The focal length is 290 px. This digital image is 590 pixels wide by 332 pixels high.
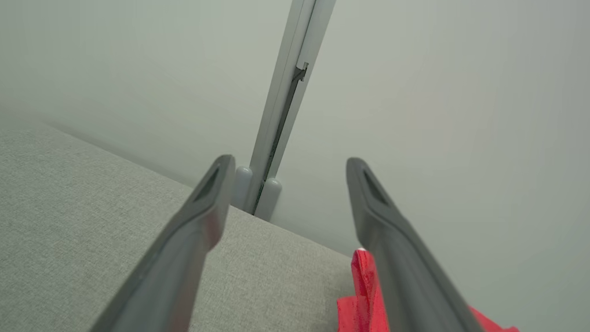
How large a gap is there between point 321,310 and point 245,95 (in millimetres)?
421

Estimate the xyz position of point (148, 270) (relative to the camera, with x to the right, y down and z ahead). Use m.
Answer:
(-0.032, 0.023, 0.063)

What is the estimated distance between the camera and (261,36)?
501mm

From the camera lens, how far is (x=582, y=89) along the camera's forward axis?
0.406 metres

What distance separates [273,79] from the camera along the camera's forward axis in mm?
534

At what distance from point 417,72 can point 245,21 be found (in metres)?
0.314

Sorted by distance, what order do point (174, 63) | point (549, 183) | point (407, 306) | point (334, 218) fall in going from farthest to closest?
point (334, 218)
point (174, 63)
point (549, 183)
point (407, 306)

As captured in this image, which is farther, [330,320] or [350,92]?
[350,92]

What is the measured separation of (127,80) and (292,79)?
0.385m

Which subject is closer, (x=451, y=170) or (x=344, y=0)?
(x=344, y=0)

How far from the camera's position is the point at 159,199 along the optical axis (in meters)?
0.338

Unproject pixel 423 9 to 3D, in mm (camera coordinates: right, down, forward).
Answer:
(198, -241, 416)

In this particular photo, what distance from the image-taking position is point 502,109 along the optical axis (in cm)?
45.2

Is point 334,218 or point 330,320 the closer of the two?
point 330,320

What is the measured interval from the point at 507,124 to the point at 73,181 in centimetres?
62.6

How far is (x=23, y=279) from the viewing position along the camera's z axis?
211mm

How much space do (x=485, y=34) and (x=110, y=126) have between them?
2.681ft

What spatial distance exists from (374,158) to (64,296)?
489 millimetres

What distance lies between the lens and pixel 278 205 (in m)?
0.680

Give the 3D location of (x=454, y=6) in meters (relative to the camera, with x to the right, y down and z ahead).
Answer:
(0.239, -0.238, 0.403)

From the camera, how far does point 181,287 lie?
6.4 centimetres

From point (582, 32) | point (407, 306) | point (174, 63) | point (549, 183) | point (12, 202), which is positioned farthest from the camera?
point (174, 63)

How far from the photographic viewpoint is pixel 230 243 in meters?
0.315
